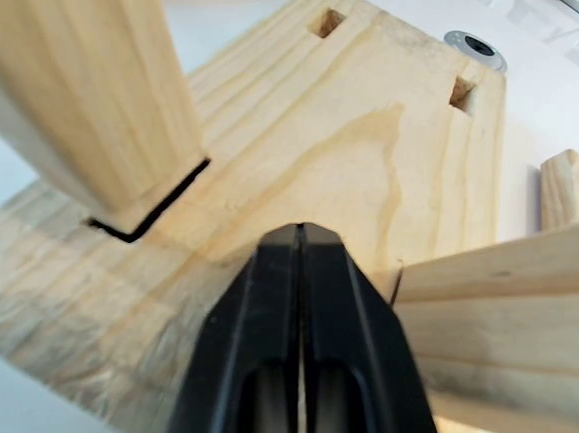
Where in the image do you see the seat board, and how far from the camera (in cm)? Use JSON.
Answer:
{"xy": [347, 138], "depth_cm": 13.1}

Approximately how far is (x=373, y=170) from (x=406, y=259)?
0.127ft

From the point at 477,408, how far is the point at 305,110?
0.383 ft

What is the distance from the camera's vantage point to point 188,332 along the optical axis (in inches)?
3.26

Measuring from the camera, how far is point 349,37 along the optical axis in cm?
16.8

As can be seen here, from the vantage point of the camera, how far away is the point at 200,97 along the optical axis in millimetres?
125

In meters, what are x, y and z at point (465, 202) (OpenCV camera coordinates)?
(0.073, -0.006, 0.127)

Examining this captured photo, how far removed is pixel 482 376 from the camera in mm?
64

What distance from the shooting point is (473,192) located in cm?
13.1

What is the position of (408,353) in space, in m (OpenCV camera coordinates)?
(0.022, 0.026, 0.057)

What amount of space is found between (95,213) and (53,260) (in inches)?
0.65

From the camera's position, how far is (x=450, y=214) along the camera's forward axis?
122mm

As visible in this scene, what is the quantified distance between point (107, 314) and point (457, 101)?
0.197 metres

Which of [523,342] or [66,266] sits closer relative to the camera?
[523,342]

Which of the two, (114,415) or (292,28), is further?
(292,28)

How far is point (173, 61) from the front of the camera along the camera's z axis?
0.238 ft

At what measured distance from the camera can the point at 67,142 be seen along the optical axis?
0.208ft

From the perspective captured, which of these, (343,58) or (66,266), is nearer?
(66,266)
